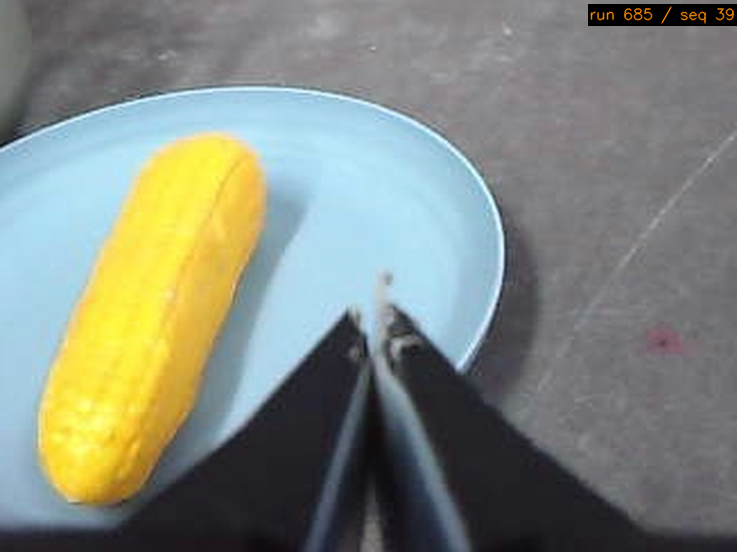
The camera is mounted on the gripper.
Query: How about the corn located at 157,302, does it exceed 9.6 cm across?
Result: Nope.
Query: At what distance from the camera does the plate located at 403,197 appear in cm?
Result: The camera is 35.1 cm from the plate located at 403,197.
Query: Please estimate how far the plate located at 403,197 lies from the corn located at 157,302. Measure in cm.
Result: Straight line: 10.6 cm.
